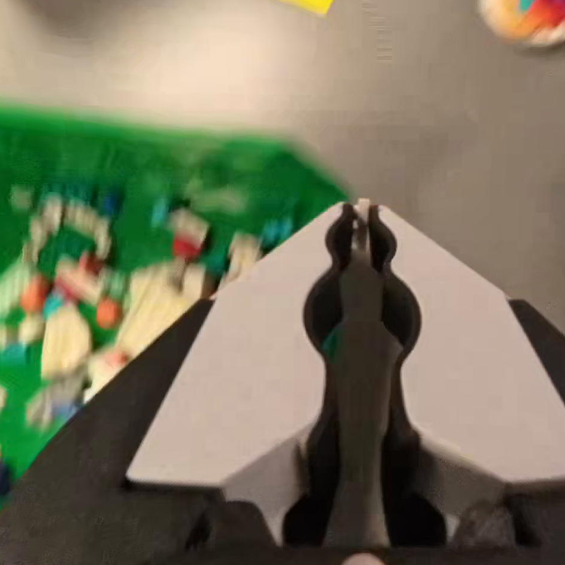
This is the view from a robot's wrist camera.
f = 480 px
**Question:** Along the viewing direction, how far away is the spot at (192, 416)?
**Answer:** 3.0 inches

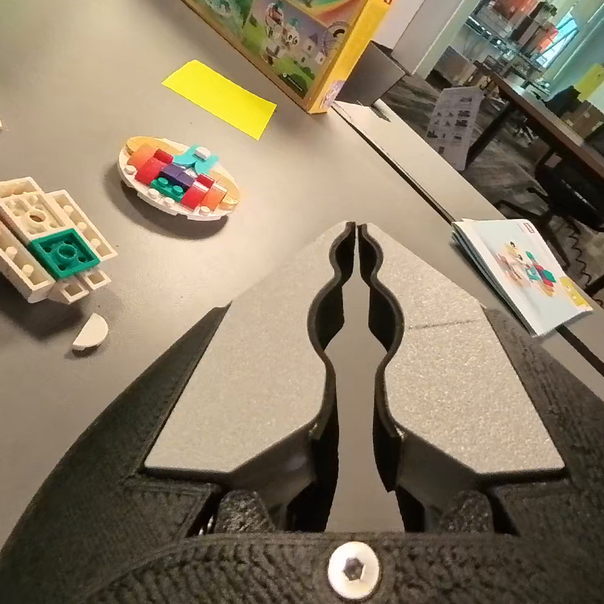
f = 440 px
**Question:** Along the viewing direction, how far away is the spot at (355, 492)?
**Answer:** 7.2 inches

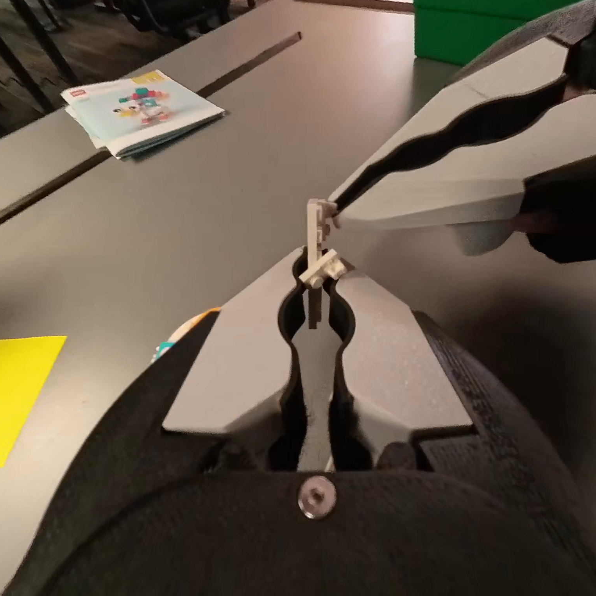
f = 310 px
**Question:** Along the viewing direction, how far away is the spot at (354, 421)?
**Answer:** 2.9 inches

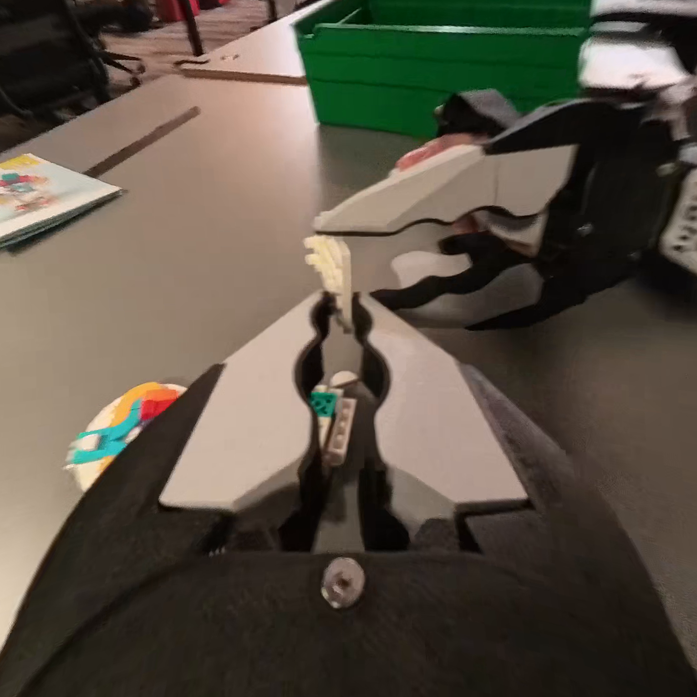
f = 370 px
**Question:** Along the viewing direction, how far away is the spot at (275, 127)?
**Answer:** 17.8 inches

